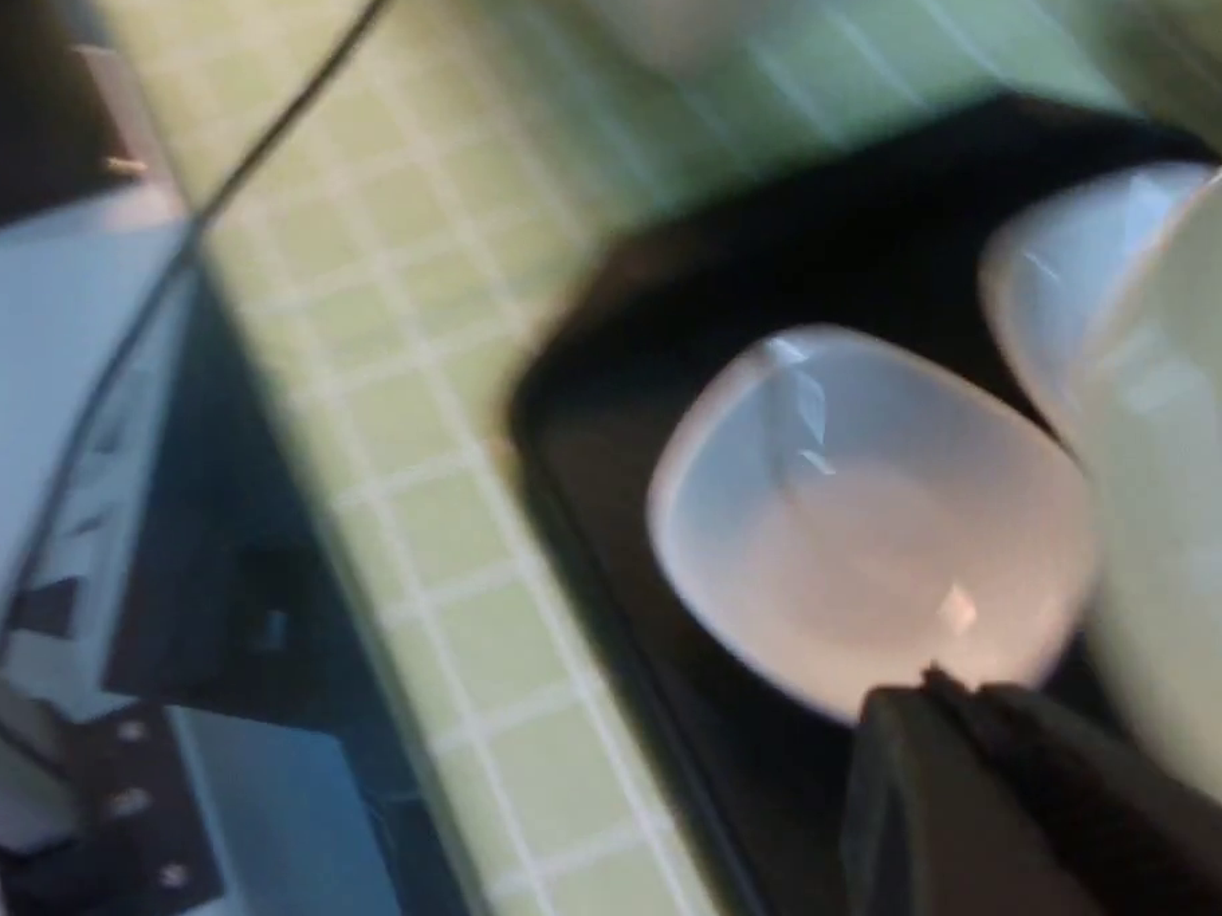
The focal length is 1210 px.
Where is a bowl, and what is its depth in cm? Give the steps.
Pixel: (872, 518)
Opposite edges: (682, 421), (1061, 648)
Apparent size = sqrt((1061 - 682)^2 + (648 - 421)^2) = 442 px
Actual size: about 14.2 cm
Distance = focal length * actual size / apparent size = 1210 * 14.2 / 442 = 38.9 cm
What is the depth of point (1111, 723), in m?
0.38
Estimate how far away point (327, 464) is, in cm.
44.7
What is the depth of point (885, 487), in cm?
41.1
